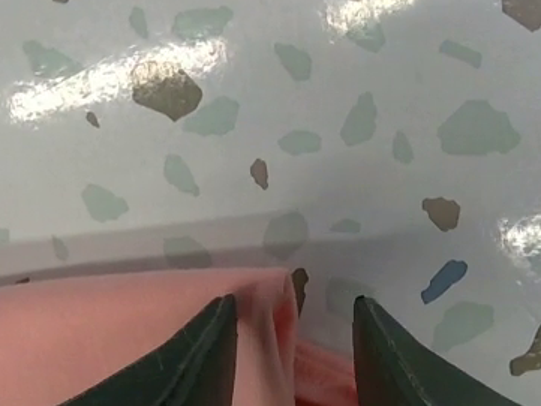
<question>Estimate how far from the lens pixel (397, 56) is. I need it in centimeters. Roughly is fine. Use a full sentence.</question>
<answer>The camera's distance to pixel (397, 56) comes out to 15 cm.</answer>
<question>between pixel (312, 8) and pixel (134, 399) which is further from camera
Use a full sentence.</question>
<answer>Given pixel (312, 8) and pixel (134, 399), the farther one from the lens is pixel (312, 8).</answer>
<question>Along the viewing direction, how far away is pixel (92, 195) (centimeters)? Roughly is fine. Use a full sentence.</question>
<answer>Pixel (92, 195) is at a depth of 18 cm.</answer>
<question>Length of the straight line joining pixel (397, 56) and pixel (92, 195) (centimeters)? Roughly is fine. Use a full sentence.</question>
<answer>Between pixel (397, 56) and pixel (92, 195), the distance is 10 cm.</answer>
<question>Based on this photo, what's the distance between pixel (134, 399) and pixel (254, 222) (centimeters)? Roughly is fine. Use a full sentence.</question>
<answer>Going straight from pixel (134, 399) to pixel (254, 222) covers 9 cm.</answer>
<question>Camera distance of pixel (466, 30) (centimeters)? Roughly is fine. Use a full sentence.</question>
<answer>From the lens, pixel (466, 30) is about 15 cm away.</answer>
